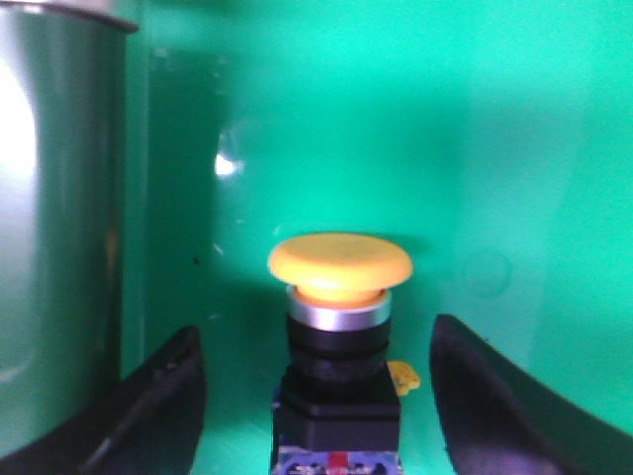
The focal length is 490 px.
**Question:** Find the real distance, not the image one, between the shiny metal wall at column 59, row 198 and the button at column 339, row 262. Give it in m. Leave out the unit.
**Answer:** 0.063

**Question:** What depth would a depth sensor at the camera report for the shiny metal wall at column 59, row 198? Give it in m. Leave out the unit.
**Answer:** 0.084

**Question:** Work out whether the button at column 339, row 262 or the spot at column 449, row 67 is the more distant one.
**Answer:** spot at column 449, row 67

